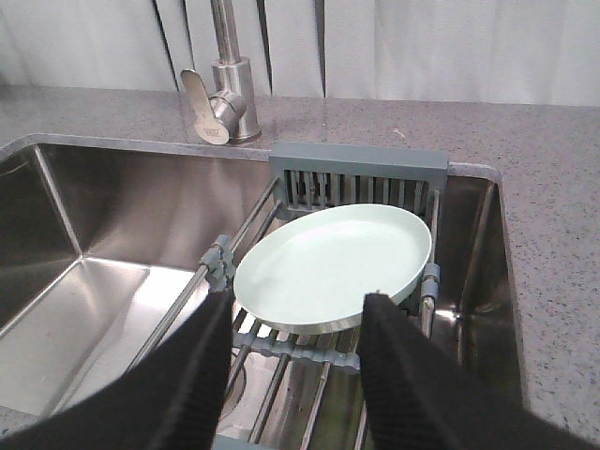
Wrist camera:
(1) How far is the plate at (333, 267) in front of your fingers, counting only the direction they point?
Options: 150.2 cm | 29.1 cm | 50.3 cm | 86.9 cm
Solution: 29.1 cm
(2) How far is the plate at (333, 267) laterally from where the fingertips are?
Options: 3.6 cm right | 3.6 cm left
Solution: 3.6 cm right
